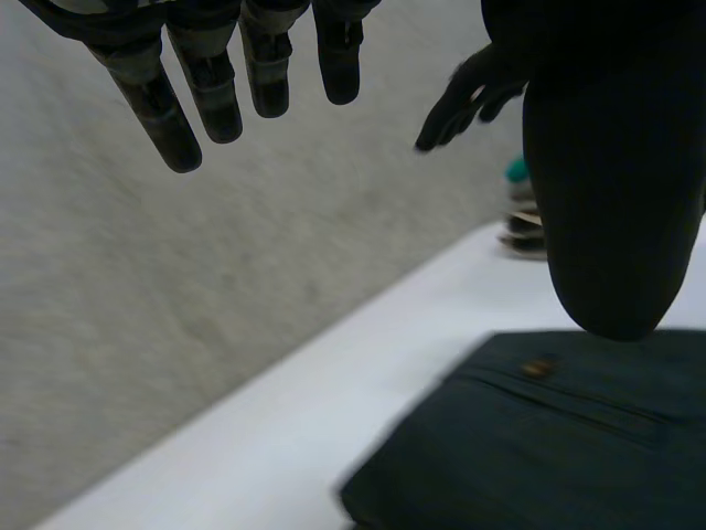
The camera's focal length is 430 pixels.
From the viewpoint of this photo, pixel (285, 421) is 0.474 metres away.
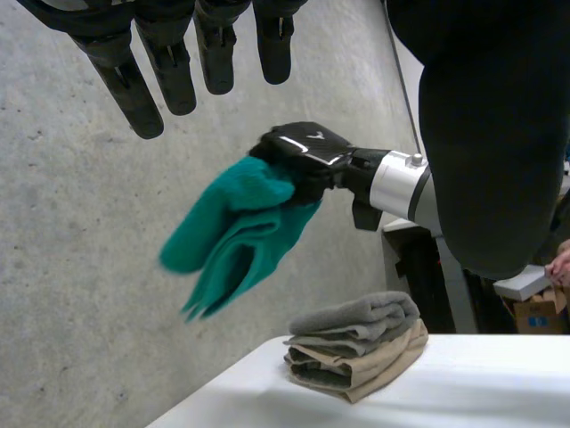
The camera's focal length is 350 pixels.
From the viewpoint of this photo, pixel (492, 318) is 1.732 metres away.
